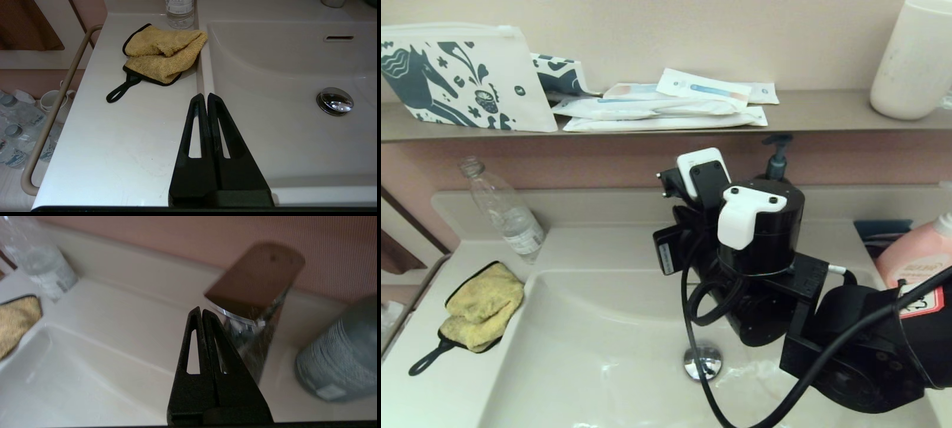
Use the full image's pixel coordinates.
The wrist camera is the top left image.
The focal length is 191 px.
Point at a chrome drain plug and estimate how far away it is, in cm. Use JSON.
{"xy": [335, 99], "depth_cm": 39.7}
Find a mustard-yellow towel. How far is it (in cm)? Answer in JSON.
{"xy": [165, 54], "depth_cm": 32.4}
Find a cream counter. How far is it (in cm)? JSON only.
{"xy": [118, 132], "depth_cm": 29.2}
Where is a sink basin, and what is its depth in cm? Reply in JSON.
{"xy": [280, 88], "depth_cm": 43.2}
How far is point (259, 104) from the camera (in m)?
0.397
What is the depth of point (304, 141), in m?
0.350
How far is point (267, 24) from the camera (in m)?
0.406
